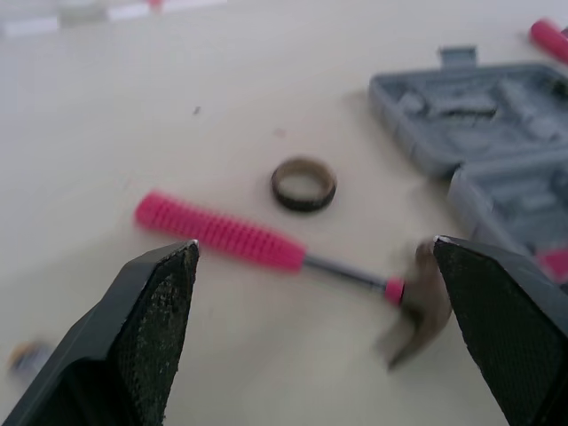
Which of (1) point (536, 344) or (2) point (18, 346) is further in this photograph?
(2) point (18, 346)

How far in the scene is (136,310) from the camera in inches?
2.43

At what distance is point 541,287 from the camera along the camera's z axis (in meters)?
0.07

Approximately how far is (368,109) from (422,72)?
0.07 meters

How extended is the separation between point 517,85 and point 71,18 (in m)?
0.45

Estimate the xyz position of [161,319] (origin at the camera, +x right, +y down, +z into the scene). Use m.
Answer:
(-0.026, 0.022, 0.074)

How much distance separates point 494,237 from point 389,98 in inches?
5.11

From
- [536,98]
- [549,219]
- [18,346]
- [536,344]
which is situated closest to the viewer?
[536,344]

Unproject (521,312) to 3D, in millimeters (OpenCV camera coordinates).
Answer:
(44, 19, 64)

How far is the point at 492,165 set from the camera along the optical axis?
0.728ft

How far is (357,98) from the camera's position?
0.948 feet

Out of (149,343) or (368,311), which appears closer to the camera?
(149,343)

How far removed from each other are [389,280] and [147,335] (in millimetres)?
133

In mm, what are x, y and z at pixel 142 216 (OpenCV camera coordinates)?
(-75, 2, 185)

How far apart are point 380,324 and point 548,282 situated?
0.10m

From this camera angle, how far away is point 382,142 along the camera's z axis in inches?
9.92

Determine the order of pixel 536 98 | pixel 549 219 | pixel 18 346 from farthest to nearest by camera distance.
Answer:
pixel 536 98 → pixel 549 219 → pixel 18 346

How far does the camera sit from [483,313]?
77 mm

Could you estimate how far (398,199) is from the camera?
21.4 cm

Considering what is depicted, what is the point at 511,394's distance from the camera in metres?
0.07

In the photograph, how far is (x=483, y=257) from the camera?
3.04 inches
